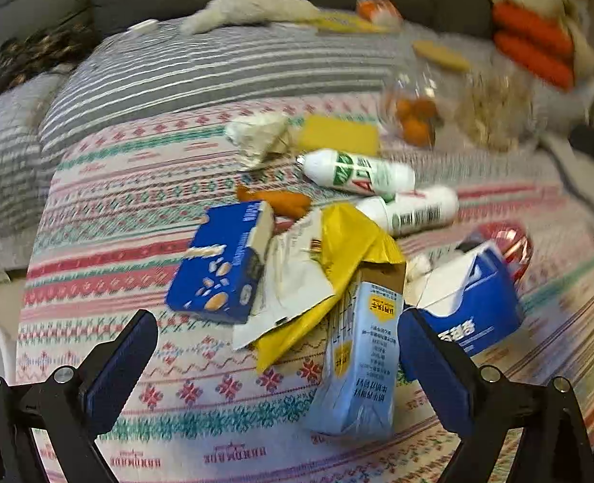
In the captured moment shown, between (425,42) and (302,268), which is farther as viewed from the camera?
(425,42)

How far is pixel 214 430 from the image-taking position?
0.526 ft

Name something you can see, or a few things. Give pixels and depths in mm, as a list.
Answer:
- crumpled paper [255,136]: 284 mm
- patterned tablecloth [193,403]: 170 mm
- light blue milk carton [359,364]: 143 mm
- dark blue cookie box [227,259]: 196 mm
- blue tissue pack [471,302]: 182 mm

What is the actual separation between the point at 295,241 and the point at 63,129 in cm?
40.1

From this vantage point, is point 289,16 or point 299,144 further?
point 289,16

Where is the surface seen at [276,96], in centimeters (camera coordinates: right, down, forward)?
(-2.8, -21.0, 39.3)

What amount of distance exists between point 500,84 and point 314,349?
43.4 centimetres

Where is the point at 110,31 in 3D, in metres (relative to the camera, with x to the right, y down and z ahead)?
(-0.518, -0.591, 0.549)

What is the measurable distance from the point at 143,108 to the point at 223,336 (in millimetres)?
336

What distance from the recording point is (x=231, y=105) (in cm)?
36.1

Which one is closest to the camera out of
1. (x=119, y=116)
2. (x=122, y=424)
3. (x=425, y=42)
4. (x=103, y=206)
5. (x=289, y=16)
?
(x=122, y=424)

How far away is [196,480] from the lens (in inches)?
5.38

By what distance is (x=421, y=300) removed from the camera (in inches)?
8.05

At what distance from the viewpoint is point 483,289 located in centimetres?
18.1

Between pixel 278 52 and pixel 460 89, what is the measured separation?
0.273 meters

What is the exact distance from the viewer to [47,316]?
0.185 meters

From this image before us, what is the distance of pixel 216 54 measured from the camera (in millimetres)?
379

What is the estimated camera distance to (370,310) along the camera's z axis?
0.163m
